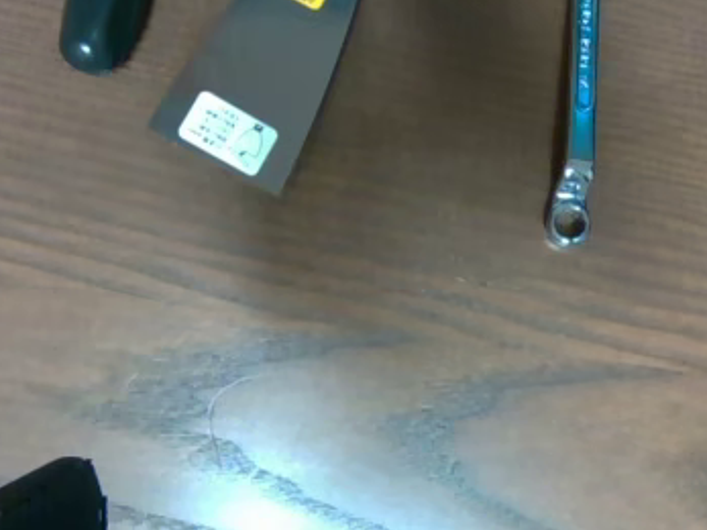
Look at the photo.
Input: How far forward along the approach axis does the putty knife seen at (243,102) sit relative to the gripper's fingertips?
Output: about 16 centimetres
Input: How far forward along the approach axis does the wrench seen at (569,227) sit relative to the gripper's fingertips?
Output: about 15 centimetres
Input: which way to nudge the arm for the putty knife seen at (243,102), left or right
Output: left
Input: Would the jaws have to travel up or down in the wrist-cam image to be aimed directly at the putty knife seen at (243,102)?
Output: up
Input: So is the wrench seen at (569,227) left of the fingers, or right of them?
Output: right
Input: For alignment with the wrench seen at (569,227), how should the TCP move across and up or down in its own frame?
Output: 5 centimetres to the right, 2 centimetres down
